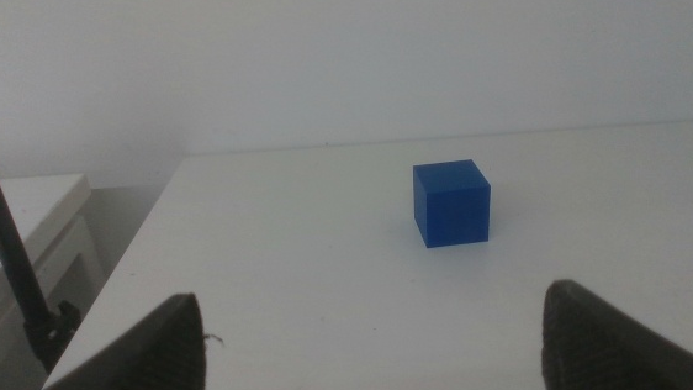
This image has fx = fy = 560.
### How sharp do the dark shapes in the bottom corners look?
Blurry and out of focus

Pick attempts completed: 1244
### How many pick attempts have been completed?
1244 pick attempts have been completed.

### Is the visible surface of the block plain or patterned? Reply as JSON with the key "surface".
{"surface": "plain"}

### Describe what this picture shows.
A blue cube sits on a white table against a pale wall, with dark, blurry gripper fingers at the bottom corners and a dark rod at the left edge.

### Out of pixel (56, 124) and the thin dark rod at (1, 247), which one is the farther away?
pixel (56, 124)

### From the camera, how far is pixel (151, 126)?
654 millimeters

### Could you estimate how far pixel (609, 165) is from the camera?
546 millimeters

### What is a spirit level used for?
A spirit level is used to check whether a surface is perfectly horizontal or vertical.

### Which is farther from the spot the photo was taken from, pixel (437, 347) or the blue cube at (451, 204)?
the blue cube at (451, 204)

